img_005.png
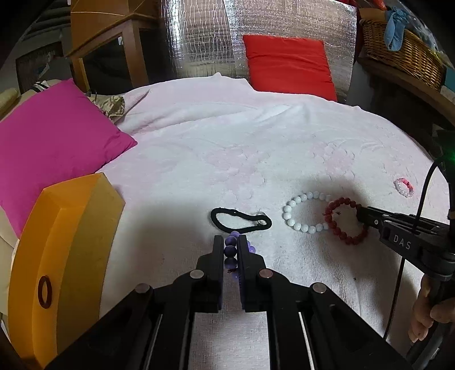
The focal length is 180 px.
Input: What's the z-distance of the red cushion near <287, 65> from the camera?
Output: around 54.9 cm
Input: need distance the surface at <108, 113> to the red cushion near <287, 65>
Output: around 68.5 cm
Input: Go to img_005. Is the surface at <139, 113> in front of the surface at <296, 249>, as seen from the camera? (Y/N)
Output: N
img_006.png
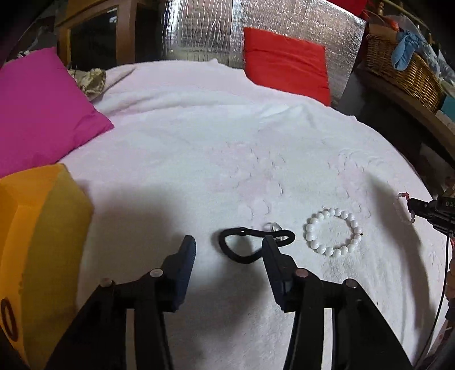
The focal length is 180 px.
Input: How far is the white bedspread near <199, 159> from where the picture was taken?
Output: around 20.2 cm
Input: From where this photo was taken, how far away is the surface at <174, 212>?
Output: around 15.0 cm
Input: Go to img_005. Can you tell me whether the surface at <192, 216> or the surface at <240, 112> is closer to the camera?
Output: the surface at <192, 216>
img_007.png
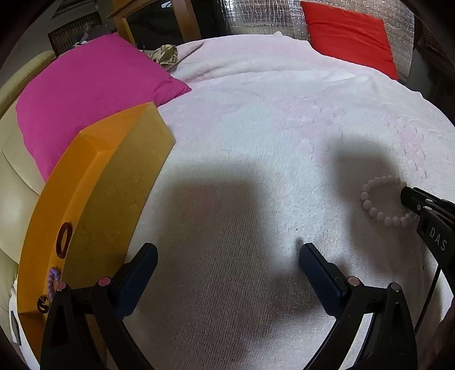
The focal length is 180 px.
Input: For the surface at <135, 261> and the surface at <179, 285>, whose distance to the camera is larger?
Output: the surface at <179, 285>
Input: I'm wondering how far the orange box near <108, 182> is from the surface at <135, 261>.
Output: around 7.1 cm
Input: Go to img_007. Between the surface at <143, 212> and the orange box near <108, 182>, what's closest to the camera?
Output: the orange box near <108, 182>
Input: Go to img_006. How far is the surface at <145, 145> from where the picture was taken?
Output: around 21.6 cm
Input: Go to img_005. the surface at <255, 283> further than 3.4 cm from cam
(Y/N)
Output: Y
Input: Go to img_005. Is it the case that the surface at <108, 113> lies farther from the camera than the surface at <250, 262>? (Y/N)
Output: Y
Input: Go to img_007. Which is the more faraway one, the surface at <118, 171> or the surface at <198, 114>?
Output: the surface at <198, 114>
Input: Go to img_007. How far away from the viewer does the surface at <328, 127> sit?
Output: around 17.0 cm
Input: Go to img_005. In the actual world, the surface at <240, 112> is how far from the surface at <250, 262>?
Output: around 40.0 cm
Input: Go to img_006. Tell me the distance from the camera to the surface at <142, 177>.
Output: around 17.4 cm
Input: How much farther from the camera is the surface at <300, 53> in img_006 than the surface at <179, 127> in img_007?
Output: 29.8 cm
